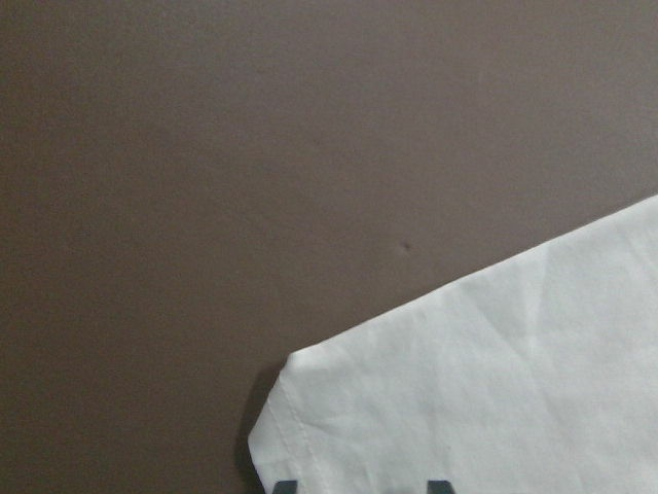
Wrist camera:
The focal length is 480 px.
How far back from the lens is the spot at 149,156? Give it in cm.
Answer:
18.2
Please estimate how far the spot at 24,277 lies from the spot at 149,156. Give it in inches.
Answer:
2.5
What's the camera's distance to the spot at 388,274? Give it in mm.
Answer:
173
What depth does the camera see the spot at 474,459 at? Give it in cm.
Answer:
16.0
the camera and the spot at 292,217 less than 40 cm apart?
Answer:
Yes
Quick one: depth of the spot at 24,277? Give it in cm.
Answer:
17.4
